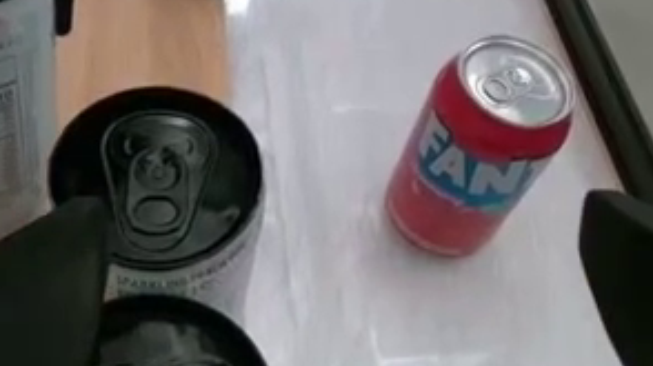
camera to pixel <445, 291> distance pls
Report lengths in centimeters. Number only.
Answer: 41
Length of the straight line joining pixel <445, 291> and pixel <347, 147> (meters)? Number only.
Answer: 0.10
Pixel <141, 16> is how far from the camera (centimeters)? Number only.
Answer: 41
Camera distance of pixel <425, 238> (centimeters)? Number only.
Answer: 39
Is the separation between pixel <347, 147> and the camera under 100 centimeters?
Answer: yes
